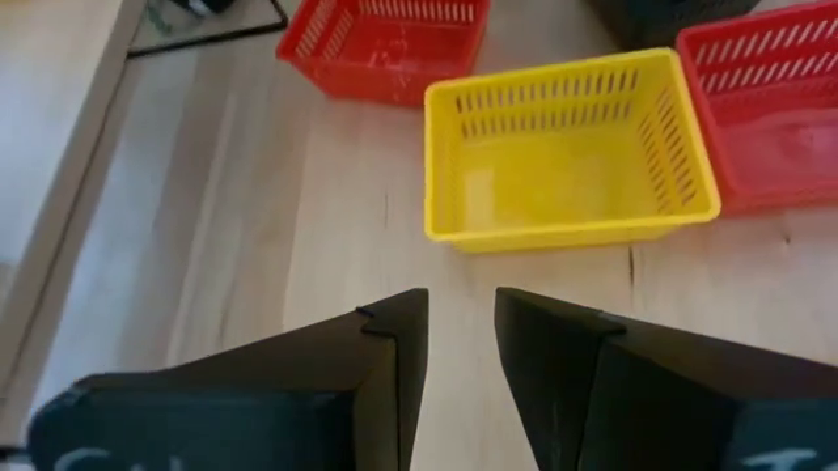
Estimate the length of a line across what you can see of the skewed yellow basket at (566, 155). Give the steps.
True size ≈ 15.3 cm
Edges: (426, 179), (700, 136)
Apparent size = √((700 − 426)² + (179 − 136)²) = 277 px
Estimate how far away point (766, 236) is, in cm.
26.0
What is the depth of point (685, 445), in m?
0.046
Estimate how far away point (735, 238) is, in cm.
26.3
